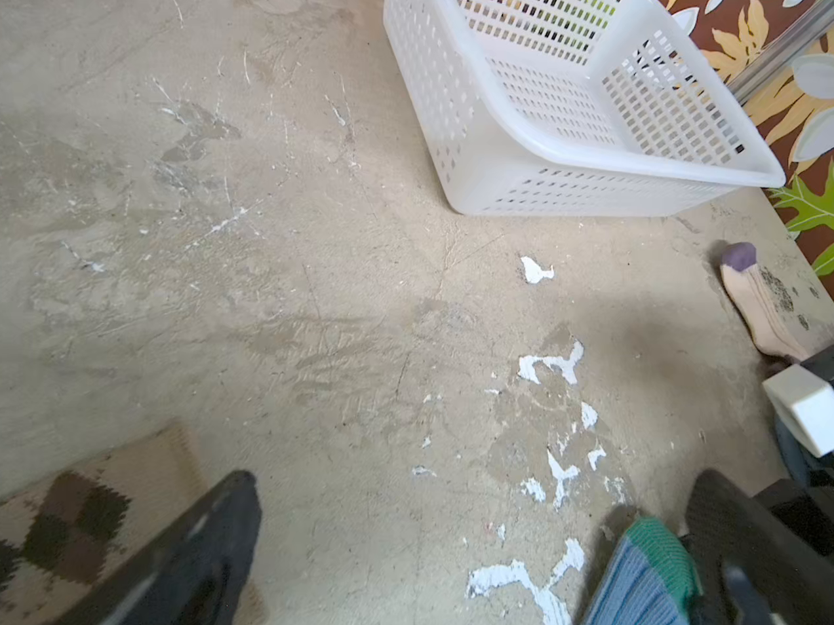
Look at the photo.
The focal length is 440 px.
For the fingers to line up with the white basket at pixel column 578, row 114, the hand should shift 10.6 cm to the right.
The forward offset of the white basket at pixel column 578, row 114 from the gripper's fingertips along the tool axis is 42.3 cm.
